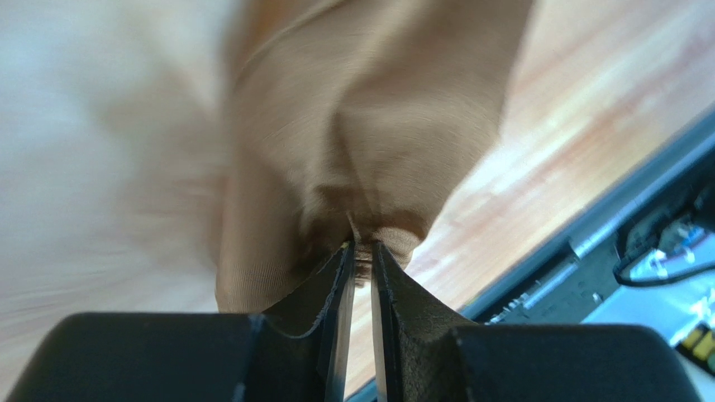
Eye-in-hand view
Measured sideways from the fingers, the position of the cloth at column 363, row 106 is 0.001 m right.
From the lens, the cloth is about 0.126 m away.
